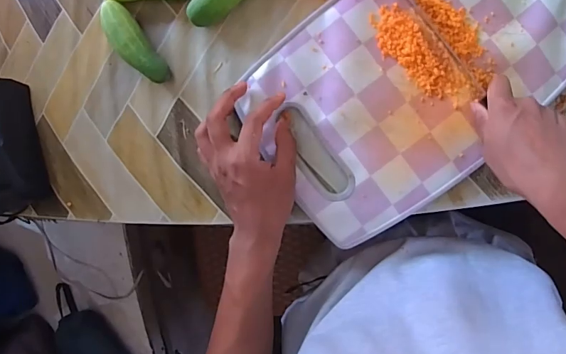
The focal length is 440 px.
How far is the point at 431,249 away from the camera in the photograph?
452 mm

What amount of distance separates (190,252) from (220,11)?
58.6 cm

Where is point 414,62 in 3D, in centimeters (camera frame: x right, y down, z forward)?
(12.8, -10.9, 40.1)

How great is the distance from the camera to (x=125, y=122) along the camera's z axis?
1.594 ft

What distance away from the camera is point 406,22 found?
1.306 feet

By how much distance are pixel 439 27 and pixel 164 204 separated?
35.0 centimetres

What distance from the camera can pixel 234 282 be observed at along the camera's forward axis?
427 mm

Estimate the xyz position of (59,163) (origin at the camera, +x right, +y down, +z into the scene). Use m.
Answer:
(-0.285, -0.006, 0.507)

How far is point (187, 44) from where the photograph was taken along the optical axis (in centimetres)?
45.9

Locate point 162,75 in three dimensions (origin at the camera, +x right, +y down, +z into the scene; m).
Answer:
(-0.133, -0.105, 0.455)

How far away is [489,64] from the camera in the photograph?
0.387m

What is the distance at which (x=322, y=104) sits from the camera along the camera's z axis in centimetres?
43.0

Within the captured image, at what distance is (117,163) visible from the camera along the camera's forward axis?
1.604 feet

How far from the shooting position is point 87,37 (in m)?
0.487
